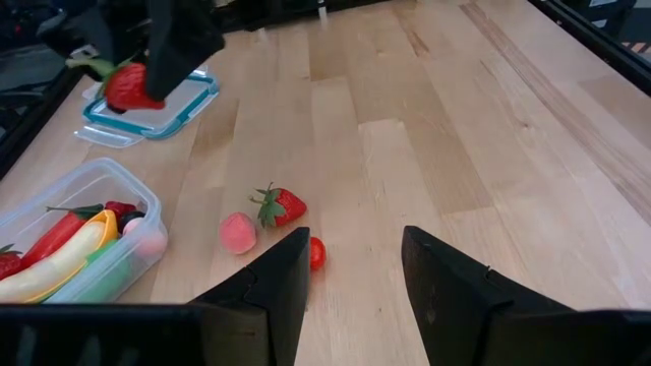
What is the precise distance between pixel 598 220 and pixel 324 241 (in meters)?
0.206

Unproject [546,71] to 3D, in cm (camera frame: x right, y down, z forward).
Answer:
(24.4, -12.8, 36.5)

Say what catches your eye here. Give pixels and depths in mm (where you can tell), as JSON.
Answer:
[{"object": "strawberry", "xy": [283, 206], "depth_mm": 265}, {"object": "clear blue-rimmed lid", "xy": [153, 115]}]

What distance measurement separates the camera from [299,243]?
0.297ft

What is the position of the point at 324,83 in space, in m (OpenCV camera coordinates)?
(-0.005, -0.129, 0.415)

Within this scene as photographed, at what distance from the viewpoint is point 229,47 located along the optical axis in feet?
1.730

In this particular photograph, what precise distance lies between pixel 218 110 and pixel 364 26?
258mm

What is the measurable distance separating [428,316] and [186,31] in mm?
238

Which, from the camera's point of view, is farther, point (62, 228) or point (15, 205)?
point (15, 205)

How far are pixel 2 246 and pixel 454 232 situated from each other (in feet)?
1.193

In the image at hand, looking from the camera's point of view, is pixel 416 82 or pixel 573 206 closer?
pixel 573 206

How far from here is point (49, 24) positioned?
0.814 feet

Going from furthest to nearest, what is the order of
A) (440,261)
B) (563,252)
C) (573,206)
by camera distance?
(573,206) > (563,252) > (440,261)

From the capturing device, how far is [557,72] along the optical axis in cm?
36.0

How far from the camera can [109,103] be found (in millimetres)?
208

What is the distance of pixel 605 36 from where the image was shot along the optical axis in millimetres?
383

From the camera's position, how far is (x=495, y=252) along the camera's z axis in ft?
0.780

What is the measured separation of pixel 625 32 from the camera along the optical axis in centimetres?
60.3
